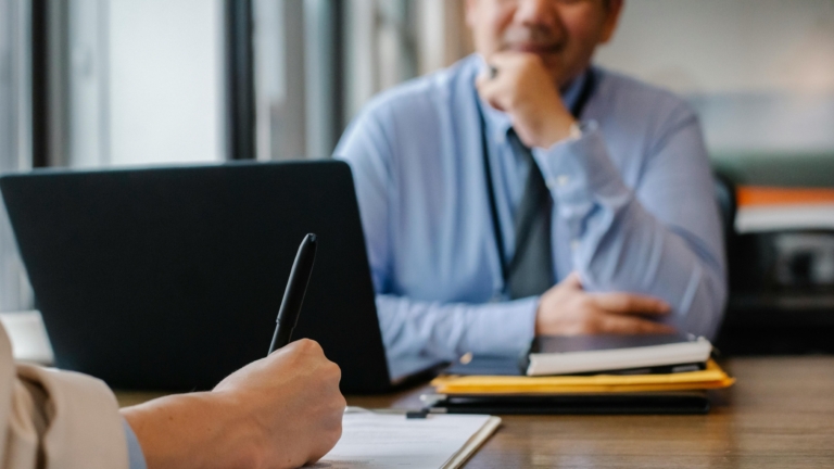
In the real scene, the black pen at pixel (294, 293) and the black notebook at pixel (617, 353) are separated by 315 millimetres, point to point.
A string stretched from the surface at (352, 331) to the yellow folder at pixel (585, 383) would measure 214 millimetres.
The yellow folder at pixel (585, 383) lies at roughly 1119 millimetres from the camera.
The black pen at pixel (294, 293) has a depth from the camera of 998 millimetres.
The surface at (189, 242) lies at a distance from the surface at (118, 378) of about 175 millimetres.
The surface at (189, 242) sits 1130 millimetres from the camera.
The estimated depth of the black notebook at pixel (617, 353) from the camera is 1136 millimetres.
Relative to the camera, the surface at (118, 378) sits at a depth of 1212 millimetres.
